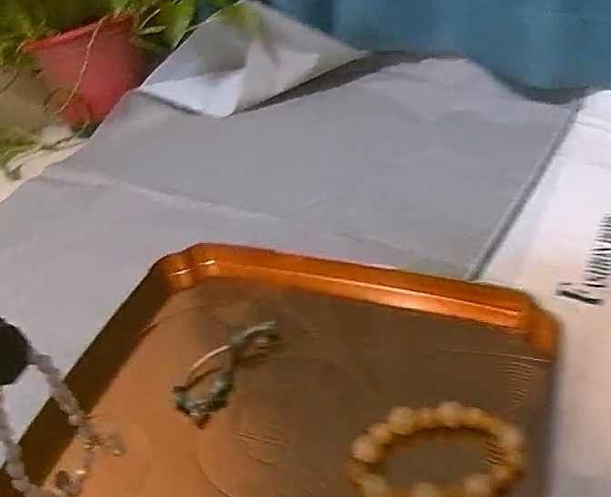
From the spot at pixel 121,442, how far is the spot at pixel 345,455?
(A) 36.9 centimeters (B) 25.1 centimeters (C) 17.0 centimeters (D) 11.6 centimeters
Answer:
(D) 11.6 centimeters
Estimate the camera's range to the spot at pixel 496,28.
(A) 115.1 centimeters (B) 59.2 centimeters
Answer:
(B) 59.2 centimeters
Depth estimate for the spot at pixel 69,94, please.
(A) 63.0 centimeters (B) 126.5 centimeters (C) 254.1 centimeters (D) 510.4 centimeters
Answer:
(A) 63.0 centimeters
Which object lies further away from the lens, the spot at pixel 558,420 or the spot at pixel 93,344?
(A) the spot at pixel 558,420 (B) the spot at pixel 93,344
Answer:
(B) the spot at pixel 93,344
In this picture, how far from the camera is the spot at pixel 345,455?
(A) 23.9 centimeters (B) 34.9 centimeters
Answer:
(A) 23.9 centimeters
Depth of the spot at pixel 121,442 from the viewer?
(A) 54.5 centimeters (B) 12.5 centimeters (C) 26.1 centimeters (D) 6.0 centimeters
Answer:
(C) 26.1 centimeters
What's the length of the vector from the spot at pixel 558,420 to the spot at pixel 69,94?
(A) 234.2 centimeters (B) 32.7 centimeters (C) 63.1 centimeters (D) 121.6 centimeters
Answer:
(C) 63.1 centimeters
